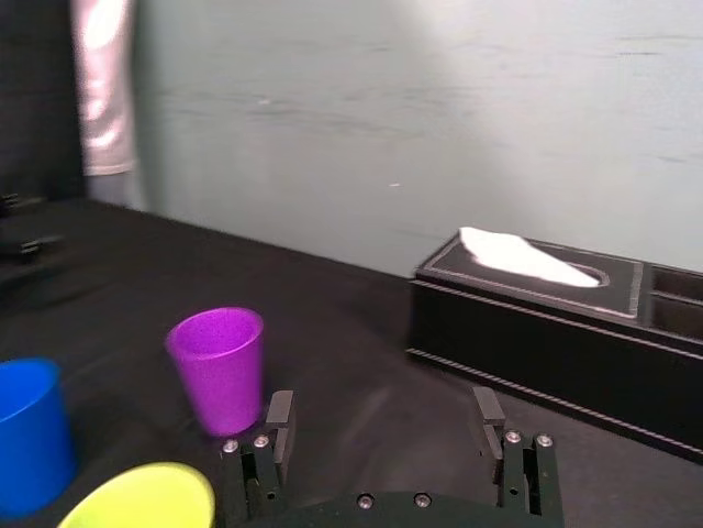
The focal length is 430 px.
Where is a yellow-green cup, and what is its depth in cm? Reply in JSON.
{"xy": [144, 497], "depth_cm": 20.6}
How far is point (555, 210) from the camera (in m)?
0.683
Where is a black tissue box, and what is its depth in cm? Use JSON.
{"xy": [549, 330], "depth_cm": 32.7}
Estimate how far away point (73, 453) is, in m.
0.299
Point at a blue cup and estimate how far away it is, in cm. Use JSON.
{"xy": [28, 435], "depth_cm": 25.2}
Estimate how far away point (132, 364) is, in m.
0.412
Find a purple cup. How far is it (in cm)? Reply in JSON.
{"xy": [218, 367], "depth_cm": 29.3}
